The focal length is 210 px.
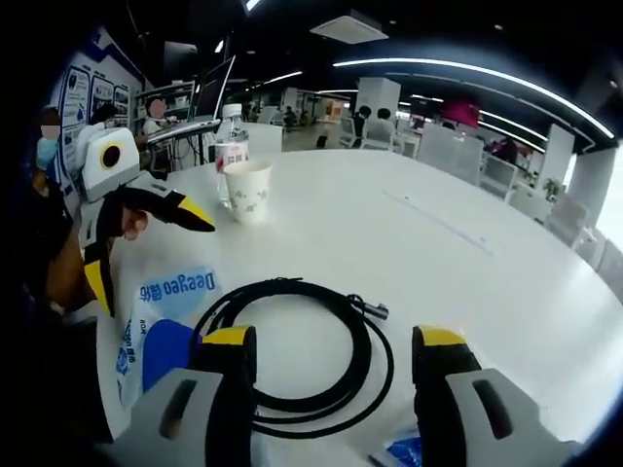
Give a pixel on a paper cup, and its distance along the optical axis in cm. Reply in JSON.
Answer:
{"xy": [247, 191], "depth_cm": 25.5}

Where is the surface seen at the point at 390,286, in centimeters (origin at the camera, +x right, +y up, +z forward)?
(6.6, -5.7, 22.3)

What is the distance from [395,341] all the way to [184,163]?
1.904 m

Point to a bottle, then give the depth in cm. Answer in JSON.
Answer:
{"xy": [231, 136], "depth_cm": 26.7}

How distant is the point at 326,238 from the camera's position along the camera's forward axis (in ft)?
0.945

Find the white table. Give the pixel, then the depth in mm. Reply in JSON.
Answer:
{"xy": [467, 224], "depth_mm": 395}

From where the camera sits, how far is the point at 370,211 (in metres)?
0.375

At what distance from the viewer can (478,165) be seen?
1.103m

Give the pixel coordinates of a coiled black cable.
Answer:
[292, 350]

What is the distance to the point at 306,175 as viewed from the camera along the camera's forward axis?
1.678 ft

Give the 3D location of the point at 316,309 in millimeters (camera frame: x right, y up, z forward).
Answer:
(-15, -69, 186)

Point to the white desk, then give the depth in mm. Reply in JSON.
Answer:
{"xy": [467, 243], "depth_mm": 324}

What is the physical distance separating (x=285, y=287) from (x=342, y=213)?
204 millimetres

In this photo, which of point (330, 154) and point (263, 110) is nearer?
point (330, 154)

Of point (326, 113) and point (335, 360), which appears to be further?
point (326, 113)

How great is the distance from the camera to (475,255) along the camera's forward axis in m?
0.295

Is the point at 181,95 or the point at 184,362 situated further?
the point at 181,95

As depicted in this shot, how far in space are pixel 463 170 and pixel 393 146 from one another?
186.4cm

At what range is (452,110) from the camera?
2.336 m

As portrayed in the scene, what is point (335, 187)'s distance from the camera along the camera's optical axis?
46.4 centimetres

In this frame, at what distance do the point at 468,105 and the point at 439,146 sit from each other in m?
2.222

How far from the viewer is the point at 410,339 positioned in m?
0.166
